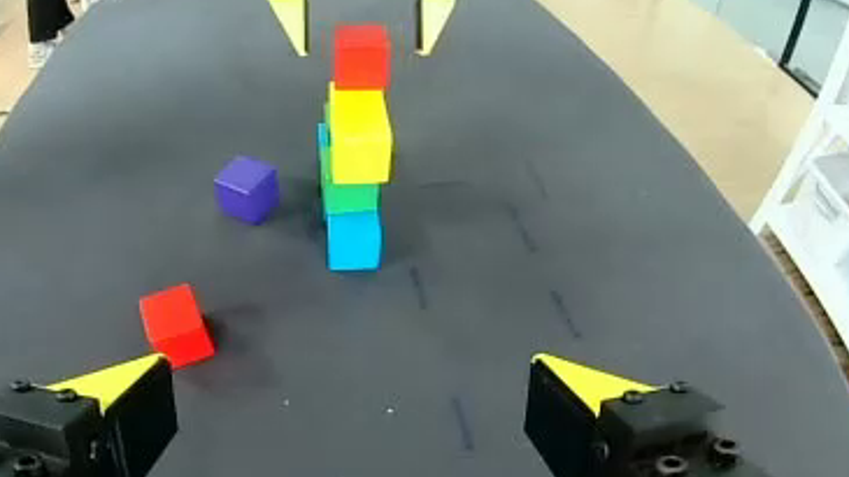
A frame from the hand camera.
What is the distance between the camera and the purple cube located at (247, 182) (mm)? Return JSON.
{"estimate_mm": 312}
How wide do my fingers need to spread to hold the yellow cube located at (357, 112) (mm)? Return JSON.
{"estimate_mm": 31}
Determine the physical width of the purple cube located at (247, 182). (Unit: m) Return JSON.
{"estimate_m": 0.042}
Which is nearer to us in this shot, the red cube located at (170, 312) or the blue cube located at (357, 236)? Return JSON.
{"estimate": "red cube"}
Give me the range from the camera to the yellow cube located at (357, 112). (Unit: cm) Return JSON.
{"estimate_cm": 26.6}
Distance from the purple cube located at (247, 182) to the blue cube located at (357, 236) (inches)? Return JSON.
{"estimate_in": 3.2}
